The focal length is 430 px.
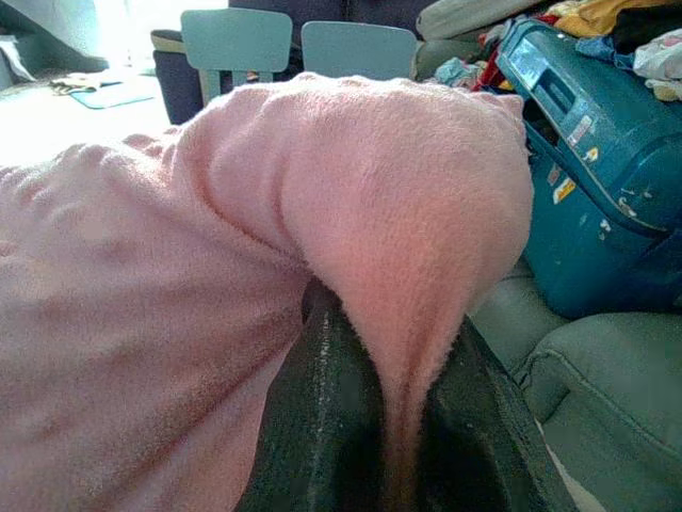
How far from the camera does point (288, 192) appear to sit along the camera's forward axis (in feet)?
0.28

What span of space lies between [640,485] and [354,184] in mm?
563

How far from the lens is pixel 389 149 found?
0.233ft

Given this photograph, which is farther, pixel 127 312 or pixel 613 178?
pixel 613 178

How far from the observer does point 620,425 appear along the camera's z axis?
18.59 inches

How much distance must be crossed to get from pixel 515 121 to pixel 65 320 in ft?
0.38

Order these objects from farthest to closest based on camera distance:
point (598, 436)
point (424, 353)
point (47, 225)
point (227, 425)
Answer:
point (598, 436) → point (47, 225) → point (227, 425) → point (424, 353)

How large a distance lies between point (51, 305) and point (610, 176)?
0.63 meters

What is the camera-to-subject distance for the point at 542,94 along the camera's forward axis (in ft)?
2.54

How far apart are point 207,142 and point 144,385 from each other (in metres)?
0.06

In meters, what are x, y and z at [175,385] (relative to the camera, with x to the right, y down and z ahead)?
(-0.037, 0.028, 0.094)

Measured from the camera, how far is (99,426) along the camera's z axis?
0.295 ft

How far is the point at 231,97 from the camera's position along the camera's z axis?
0.355 feet

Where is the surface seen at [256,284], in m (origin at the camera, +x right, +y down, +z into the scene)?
(-0.021, 0.007, 0.104)

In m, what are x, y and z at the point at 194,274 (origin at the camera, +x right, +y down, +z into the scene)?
(-0.036, 0.005, 0.103)

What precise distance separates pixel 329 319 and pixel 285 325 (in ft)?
0.14

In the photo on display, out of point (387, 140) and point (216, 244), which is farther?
point (216, 244)

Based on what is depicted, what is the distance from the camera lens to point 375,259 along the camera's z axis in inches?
2.59

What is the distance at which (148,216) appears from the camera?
0.363ft

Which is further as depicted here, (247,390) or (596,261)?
(596,261)

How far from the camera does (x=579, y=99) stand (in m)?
0.67

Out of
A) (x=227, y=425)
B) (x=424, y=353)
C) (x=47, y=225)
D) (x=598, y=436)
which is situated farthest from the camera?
(x=598, y=436)

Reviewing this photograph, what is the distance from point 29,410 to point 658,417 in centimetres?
53.1
